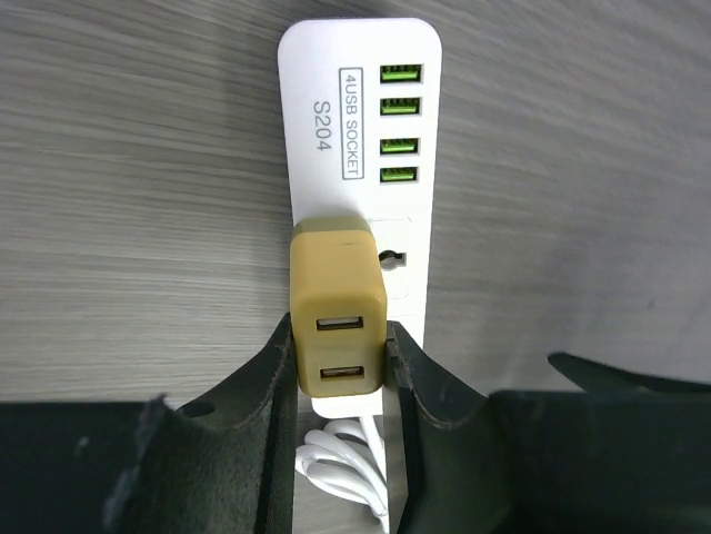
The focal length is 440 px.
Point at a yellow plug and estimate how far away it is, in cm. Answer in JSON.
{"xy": [339, 300], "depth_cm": 11.5}
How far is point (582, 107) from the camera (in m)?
0.21
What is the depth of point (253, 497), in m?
0.06
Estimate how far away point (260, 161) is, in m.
0.17
